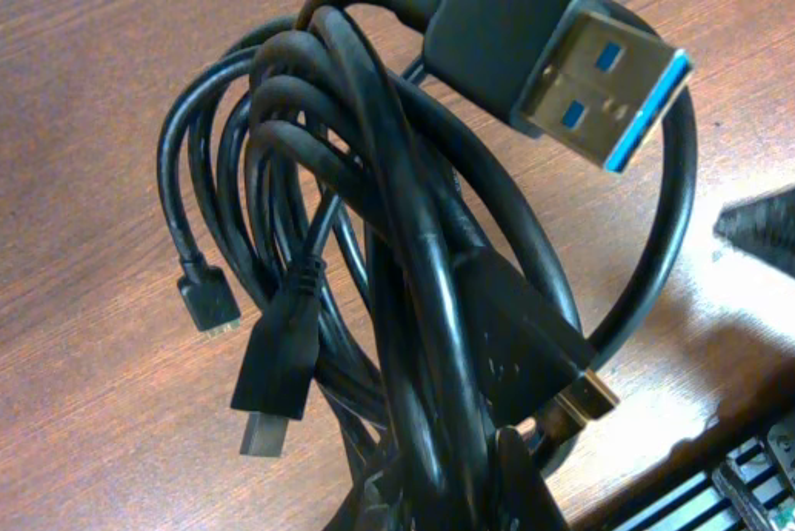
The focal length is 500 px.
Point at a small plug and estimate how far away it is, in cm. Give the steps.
Pixel: (282, 348)
Endpoints: (264, 416), (309, 258)
Size in pixels = sqrt((309 - 264)**2 + (416 - 258)**2) = 164 px
True size ~ 4.2 cm
Depth = focal length * true size / size in pixels = 500 * 4.2 / 164 = 12.8 cm
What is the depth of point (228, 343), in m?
0.345
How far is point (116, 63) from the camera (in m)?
0.345
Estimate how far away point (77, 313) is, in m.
0.334
